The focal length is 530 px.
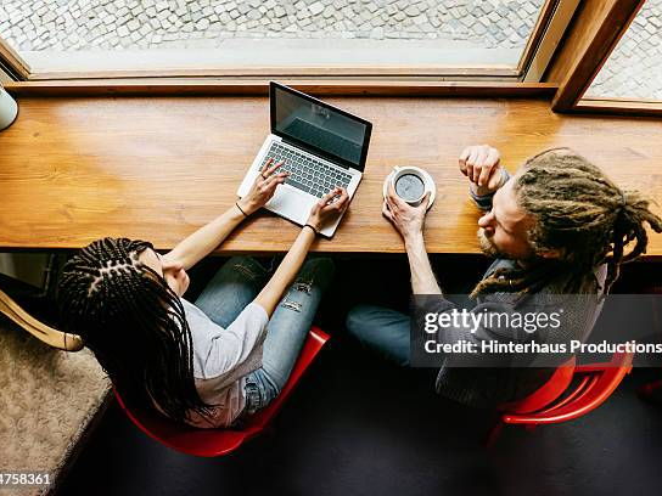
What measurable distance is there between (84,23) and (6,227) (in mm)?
724

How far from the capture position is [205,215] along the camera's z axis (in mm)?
1564

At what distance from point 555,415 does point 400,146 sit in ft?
2.91

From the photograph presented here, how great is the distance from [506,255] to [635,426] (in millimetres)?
1206

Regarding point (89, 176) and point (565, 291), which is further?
point (89, 176)

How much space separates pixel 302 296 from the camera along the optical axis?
5.51 ft

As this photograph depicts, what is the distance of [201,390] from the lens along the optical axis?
1.28 m

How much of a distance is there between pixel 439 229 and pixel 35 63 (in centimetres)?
146

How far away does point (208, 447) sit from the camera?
1393 millimetres

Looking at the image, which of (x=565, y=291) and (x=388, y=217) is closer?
(x=565, y=291)

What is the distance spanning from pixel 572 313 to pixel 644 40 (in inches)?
34.2

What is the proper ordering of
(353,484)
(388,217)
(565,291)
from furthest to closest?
(353,484) > (388,217) > (565,291)

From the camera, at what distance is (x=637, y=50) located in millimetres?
1535

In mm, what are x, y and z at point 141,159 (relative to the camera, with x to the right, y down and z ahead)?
(-589, -275, 1657)

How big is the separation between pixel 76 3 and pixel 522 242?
5.22 ft

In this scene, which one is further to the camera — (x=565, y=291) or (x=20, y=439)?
(x=20, y=439)

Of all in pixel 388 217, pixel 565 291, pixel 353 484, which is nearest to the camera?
pixel 565 291

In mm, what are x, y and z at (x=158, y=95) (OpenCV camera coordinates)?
(-567, -503, 1750)

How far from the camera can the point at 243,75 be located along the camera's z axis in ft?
5.75

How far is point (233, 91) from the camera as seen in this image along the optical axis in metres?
1.73

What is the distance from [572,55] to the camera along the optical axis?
1511mm

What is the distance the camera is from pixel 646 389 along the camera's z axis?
78.7 inches

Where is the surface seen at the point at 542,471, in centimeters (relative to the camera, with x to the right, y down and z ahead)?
(81, 86, 200)
